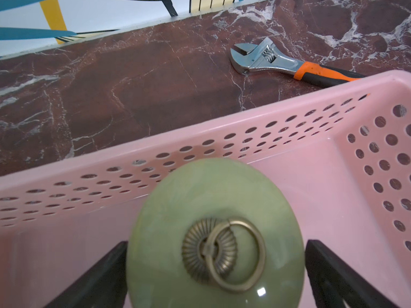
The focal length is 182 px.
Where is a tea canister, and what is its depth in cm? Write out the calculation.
Location: (213, 206)
Edges: (131, 232), (301, 232)
Span in pixels = 301 - 131 = 170 px
Physical span ~ 7.6 cm
Distance = focal length * physical span / span in pixels = 182 * 7.6 / 170 = 8.1 cm
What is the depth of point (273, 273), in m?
0.072
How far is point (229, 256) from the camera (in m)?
0.070
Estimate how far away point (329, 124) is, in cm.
16.1
